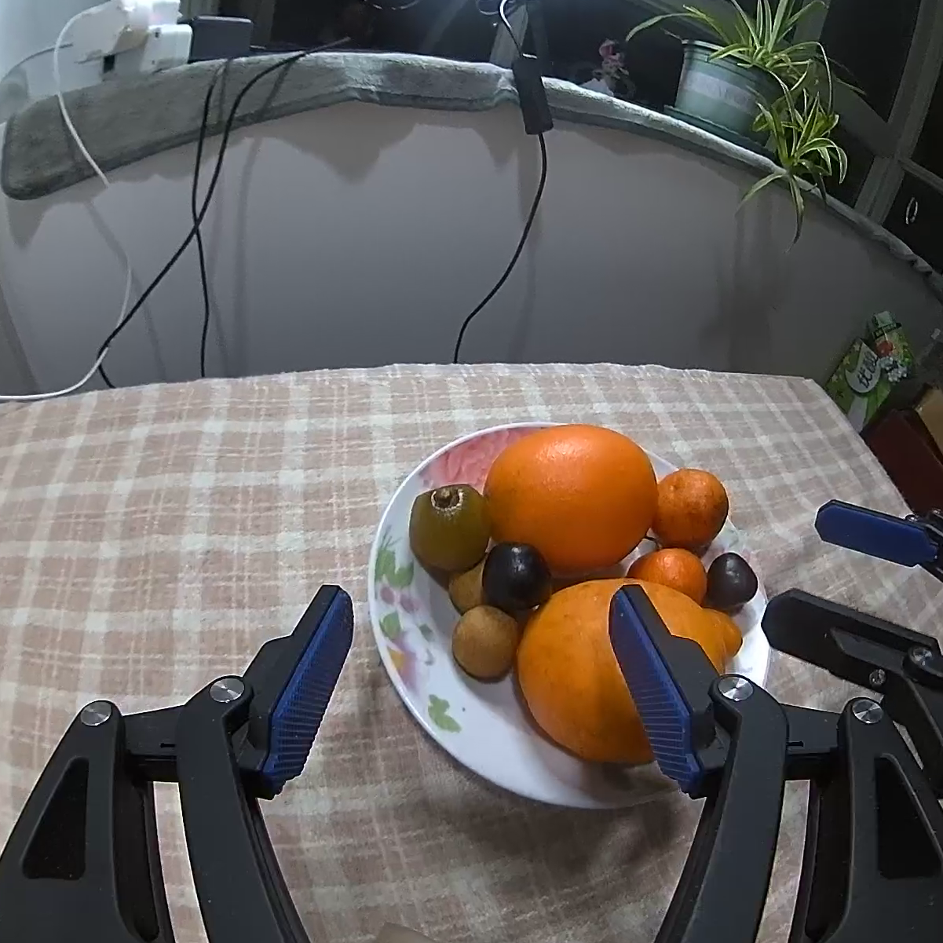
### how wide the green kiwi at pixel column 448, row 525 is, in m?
About 0.030 m across.

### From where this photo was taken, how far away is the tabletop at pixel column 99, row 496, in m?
Approximately 0.195 m.

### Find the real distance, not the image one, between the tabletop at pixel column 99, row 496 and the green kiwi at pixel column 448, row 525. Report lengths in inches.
Close to 7.5 in.

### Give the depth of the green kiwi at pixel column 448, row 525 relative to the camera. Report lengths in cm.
It's roughly 17.4 cm from the lens.

